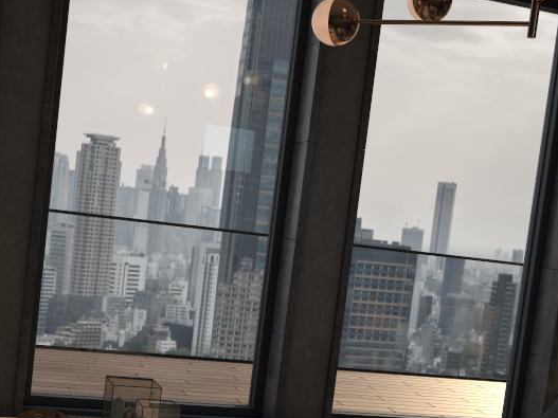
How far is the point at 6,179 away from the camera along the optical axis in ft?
17.1

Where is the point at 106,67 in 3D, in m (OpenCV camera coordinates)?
(-1.03, -0.84, 5.66)

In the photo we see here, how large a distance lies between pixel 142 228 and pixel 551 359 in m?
2.89

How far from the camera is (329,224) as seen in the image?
584cm

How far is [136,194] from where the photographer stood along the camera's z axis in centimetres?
573

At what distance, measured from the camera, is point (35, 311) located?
18.0 ft

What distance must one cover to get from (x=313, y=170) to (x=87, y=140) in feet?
4.54

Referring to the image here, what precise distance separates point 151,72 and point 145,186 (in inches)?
27.1

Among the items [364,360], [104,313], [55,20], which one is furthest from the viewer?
[364,360]

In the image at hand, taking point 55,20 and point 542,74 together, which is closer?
point 55,20

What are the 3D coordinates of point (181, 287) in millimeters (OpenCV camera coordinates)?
(-611, 490, 5823)

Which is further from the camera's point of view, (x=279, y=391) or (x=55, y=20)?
(x=279, y=391)

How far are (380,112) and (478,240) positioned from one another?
1123 millimetres

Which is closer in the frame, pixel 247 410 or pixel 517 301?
pixel 247 410

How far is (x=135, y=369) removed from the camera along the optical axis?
5.74m

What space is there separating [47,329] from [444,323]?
267 cm

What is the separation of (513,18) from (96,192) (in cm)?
303

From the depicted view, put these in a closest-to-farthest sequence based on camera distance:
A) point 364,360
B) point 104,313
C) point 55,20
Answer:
point 55,20 < point 104,313 < point 364,360

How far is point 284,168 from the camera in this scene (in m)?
5.98

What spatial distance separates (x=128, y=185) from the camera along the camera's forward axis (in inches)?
225

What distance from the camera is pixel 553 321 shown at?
20.9ft

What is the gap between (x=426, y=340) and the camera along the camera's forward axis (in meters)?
6.37

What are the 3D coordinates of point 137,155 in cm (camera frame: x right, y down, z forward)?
(-87, -33, 572)
